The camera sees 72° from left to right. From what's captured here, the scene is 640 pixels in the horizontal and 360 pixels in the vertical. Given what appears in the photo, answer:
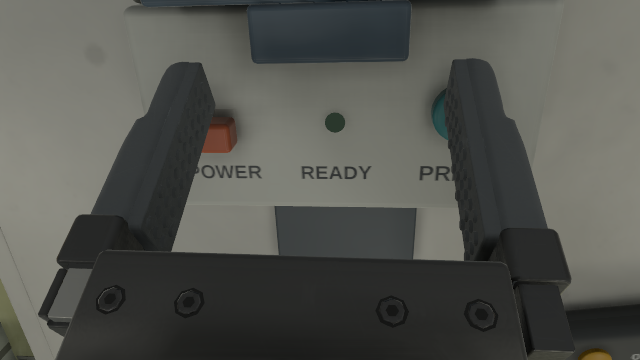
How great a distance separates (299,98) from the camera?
0.17 m

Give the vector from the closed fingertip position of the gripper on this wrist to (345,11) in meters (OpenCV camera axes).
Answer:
(0.006, -0.022, 0.003)

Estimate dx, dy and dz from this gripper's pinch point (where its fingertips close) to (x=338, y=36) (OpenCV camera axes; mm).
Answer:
(4, -16, 6)

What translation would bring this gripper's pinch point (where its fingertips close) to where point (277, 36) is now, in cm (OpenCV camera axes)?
(-1.5, -1.6, 0.8)

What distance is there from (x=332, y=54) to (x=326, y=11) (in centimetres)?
1.3

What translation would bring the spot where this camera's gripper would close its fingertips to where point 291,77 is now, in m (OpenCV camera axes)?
(-0.012, -0.011, 0.040)

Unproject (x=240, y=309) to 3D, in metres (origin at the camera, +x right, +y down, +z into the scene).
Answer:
(-0.012, 0.020, 0.068)

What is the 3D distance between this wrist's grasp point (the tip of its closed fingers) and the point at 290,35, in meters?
0.02

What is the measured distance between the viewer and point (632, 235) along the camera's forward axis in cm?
27.8

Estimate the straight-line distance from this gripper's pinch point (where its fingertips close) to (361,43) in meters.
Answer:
0.02

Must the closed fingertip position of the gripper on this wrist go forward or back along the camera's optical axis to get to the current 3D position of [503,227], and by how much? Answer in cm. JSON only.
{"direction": "back", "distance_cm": 4.3}

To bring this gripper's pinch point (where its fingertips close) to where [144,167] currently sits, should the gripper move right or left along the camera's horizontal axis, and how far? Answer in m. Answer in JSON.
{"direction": "left", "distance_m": 0.042}

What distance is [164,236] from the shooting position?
10.1 centimetres

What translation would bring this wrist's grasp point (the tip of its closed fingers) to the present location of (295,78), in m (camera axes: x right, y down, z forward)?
(-0.011, -0.011, 0.040)

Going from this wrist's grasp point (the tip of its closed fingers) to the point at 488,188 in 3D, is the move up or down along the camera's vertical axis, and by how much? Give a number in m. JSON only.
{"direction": "down", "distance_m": 0.030}

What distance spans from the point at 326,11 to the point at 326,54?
0.01 m

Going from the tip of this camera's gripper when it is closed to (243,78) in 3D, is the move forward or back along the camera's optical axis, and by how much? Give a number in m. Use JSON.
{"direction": "forward", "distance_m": 0.042}

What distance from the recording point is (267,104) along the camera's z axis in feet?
0.57

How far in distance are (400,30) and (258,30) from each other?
4.3cm

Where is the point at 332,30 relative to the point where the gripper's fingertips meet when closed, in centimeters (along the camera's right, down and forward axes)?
(0.2, -1.7, 0.6)
